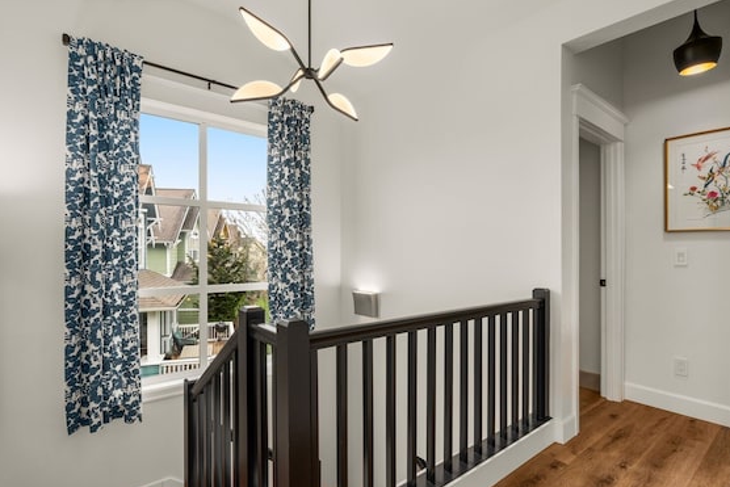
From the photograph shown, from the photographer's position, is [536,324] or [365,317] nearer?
[536,324]

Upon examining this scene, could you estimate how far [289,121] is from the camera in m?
3.52

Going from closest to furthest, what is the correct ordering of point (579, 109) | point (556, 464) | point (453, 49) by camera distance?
point (556, 464) < point (579, 109) < point (453, 49)

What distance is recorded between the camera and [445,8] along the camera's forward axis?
2701 millimetres

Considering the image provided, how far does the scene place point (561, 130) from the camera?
243 centimetres

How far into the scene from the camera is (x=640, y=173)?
3.06 metres

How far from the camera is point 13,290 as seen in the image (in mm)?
2270

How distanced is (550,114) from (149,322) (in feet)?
10.2

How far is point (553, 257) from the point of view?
245 cm

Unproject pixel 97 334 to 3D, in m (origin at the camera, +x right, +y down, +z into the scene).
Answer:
(-1.66, 0.56, 2.41)

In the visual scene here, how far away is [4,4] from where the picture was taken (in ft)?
7.48

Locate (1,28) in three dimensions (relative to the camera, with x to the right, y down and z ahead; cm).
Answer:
(-209, -124, 227)

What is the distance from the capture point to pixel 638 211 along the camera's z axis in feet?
10.1

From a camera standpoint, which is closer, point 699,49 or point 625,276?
point 699,49

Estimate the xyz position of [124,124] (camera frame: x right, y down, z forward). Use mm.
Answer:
(-1577, -778, 2586)

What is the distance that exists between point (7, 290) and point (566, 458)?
332 centimetres

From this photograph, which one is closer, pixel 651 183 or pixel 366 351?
pixel 366 351

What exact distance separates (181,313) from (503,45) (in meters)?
3.05

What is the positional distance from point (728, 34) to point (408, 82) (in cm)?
210

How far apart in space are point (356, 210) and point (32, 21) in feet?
8.76

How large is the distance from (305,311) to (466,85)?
2250 mm

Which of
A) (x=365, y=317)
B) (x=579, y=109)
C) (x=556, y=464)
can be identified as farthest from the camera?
(x=365, y=317)

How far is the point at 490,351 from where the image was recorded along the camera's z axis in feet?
7.06
